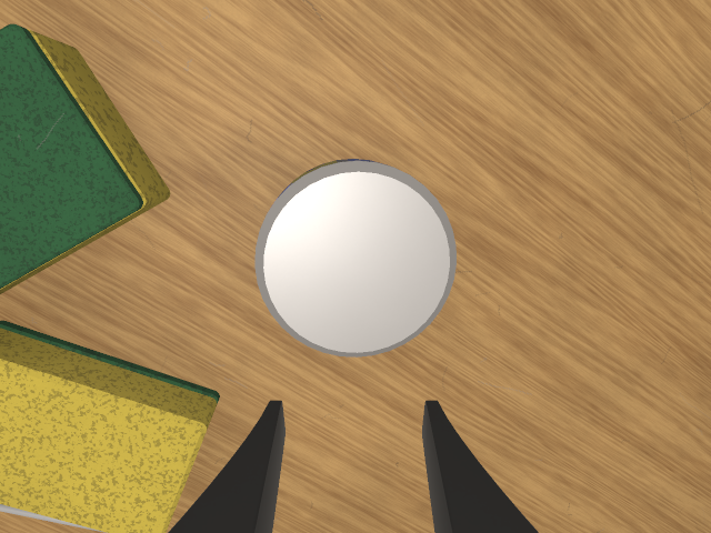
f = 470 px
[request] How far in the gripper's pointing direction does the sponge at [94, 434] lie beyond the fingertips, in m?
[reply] around 0.043 m
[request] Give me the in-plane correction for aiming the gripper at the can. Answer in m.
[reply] 0.001 m right; 0.014 m up
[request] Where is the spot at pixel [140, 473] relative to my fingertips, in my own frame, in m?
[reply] 0.098 m left; 0.081 m down; 0.038 m forward
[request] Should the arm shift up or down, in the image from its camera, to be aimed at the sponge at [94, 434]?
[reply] down
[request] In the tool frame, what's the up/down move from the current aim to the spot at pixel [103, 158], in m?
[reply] 0.056 m up
